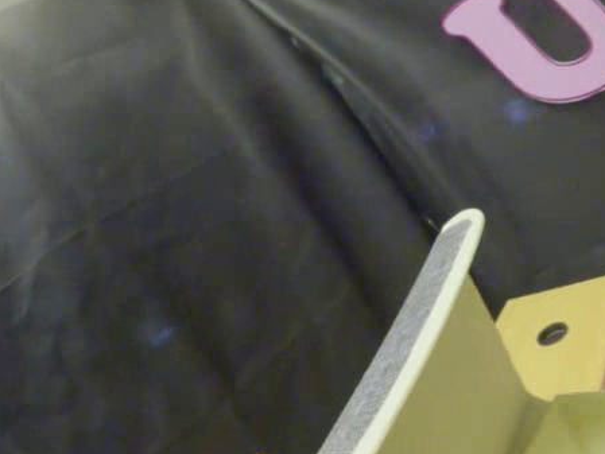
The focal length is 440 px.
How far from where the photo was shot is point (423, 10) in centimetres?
85.1

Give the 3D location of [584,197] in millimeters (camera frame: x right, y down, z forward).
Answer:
(583, -94, 791)

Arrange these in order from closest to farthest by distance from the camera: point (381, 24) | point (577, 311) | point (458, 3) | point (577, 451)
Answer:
point (577, 451) → point (577, 311) → point (458, 3) → point (381, 24)

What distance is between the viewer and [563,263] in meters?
0.890

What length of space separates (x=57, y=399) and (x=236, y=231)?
0.469m

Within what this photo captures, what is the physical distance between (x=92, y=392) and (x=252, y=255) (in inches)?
15.76

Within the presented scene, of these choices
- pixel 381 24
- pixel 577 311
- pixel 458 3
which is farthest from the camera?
pixel 381 24

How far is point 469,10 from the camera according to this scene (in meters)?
0.776

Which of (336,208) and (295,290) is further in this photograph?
(336,208)

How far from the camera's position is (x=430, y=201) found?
106.3cm

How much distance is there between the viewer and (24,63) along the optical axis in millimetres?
788

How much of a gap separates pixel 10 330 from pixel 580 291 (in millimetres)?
976

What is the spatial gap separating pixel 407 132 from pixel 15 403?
1.040 metres

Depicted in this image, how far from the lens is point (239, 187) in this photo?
0.871 meters

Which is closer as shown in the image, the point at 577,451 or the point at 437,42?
the point at 577,451

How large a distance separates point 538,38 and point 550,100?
149 millimetres

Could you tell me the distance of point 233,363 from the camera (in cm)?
70.5

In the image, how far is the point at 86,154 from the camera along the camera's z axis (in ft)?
2.521

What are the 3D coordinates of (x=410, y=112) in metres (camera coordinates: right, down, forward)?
(0.256, -0.325, 1.022)

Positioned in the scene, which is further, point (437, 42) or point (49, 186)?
point (437, 42)

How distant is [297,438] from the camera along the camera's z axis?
0.684 m

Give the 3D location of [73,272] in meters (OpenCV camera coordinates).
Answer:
(-0.381, 0.075, 0.664)

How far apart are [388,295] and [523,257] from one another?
0.350 meters
